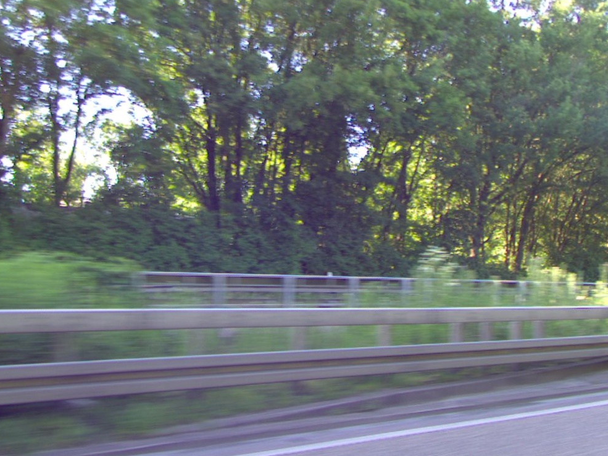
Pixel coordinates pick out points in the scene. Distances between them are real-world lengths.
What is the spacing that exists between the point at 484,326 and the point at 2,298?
640 cm

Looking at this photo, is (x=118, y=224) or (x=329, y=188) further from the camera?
(x=329, y=188)

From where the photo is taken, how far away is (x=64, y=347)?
5243 mm

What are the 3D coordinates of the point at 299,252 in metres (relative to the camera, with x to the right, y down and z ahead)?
(-0.26, 1.06, 27.60)

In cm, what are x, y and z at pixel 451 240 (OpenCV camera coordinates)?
(834, 75, 3644)

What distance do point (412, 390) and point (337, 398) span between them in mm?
1205

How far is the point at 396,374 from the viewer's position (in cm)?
778

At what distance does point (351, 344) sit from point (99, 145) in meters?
25.8

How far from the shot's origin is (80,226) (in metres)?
22.2

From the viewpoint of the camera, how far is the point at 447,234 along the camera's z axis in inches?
1443

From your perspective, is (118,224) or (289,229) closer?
(118,224)

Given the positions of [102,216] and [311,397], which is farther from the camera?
[102,216]

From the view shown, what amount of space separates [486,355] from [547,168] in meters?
37.4

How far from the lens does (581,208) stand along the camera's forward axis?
145 ft

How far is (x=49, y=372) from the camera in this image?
477cm

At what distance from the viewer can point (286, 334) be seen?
7.61 metres

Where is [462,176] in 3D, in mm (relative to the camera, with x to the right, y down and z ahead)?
(8504, -2614, 34983)

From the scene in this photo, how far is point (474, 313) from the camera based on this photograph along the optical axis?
8449 millimetres

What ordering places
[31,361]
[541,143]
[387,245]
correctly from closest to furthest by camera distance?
1. [31,361]
2. [387,245]
3. [541,143]

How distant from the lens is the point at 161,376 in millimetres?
5365

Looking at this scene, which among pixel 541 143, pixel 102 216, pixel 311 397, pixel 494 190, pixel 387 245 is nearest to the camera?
pixel 311 397

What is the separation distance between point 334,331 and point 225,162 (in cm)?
2824

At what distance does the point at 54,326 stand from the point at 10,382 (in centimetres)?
58
